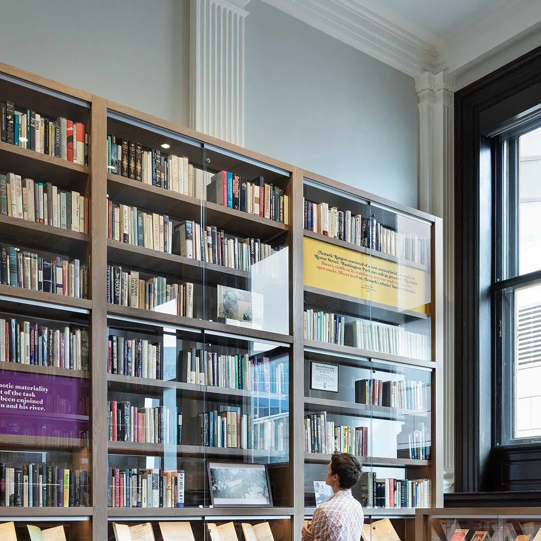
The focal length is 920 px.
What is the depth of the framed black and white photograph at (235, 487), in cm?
480.9
